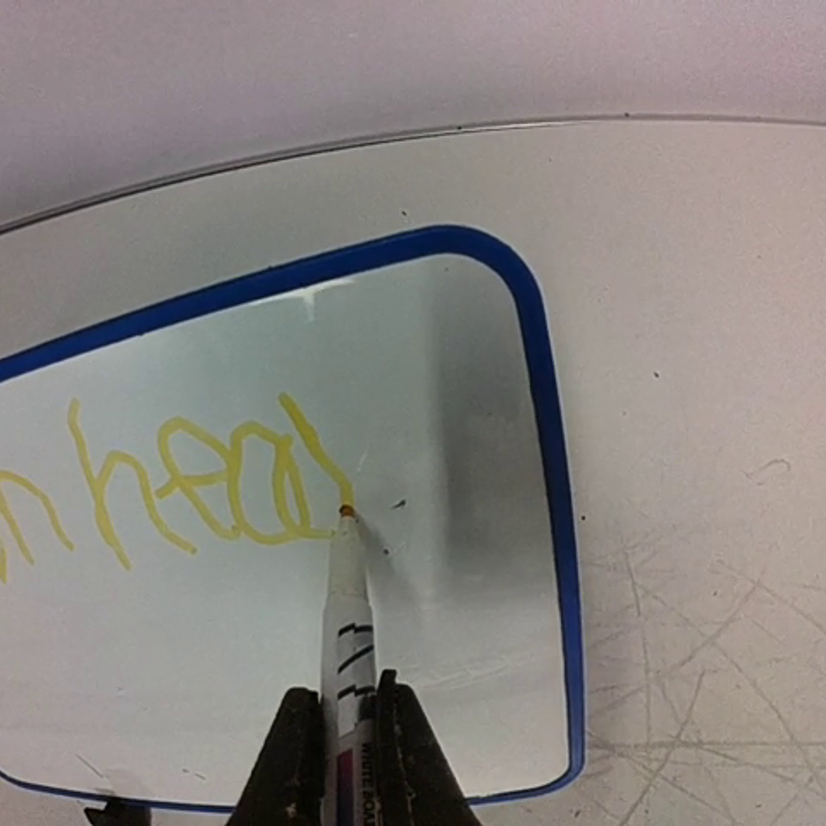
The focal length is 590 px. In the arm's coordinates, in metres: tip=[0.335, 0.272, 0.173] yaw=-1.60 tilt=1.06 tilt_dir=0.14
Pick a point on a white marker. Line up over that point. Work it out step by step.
White marker: at (346, 603)
Going straight down, the gripper lands at: (439, 727)
Gap right in the image ~ -0.005 m
Gap up in the image ~ 0.021 m
Image right, in the arm's axes = (cos(yaw), sin(yaw)) = (cos(-1.60), sin(-1.60)) = (-0.029, -1.000)
Image up, in the arm's axes = (-sin(yaw), cos(yaw)) = (1.000, -0.029)
Move = gap right * image right + gap up * image up = -0.005 * (-0.029, -1.000) + 0.021 * (1.000, -0.029) = (0.021, 0.004) m
Goal = tip + move = (0.335, 0.272) + (0.021, 0.004) = (0.356, 0.276) m
Distance to move = sqrt(0.021**2 + 0.004**2) = 0.021 m
Lined up before moving (within 0.02 m)? 0.021 >= 0.02, so no
